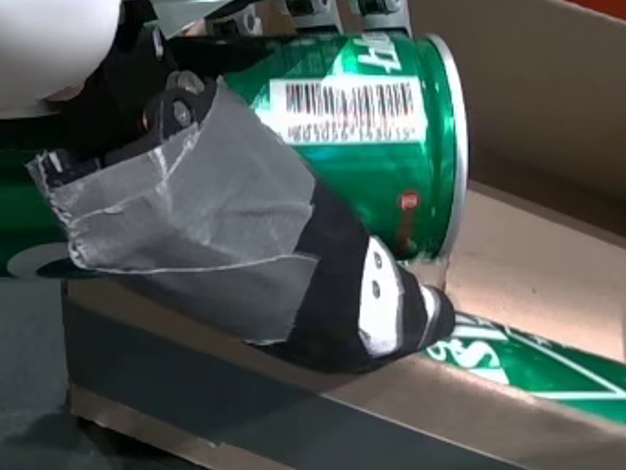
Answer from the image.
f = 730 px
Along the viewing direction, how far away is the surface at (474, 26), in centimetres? The surface at (474, 26) sits about 35.2 cm away.
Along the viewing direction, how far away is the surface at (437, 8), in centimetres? The surface at (437, 8) sits about 34.9 cm away.
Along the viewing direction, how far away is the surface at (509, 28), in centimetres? The surface at (509, 28) sits about 34.9 cm away.
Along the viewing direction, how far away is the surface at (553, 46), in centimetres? The surface at (553, 46) sits about 34.9 cm away.
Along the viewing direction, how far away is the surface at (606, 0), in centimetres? The surface at (606, 0) sits about 115.2 cm away.
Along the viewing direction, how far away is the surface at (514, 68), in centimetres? The surface at (514, 68) sits about 36.2 cm away.
